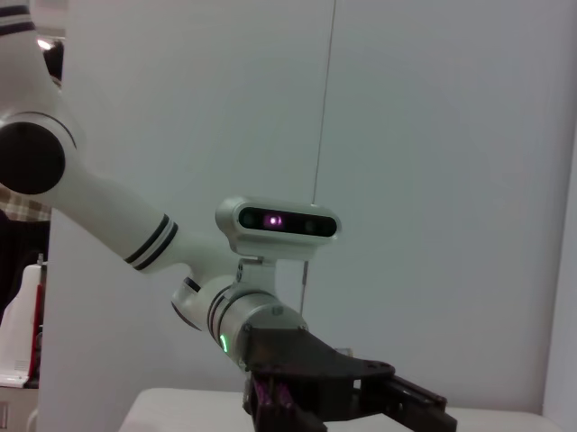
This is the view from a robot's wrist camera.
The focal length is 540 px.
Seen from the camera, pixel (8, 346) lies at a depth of 1957 mm.
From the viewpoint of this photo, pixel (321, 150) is 792 mm away.
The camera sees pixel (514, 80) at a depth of 798 mm.
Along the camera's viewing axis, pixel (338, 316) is 822 mm out.
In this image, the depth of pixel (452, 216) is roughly 816 mm.
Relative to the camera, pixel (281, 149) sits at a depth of 790 mm.
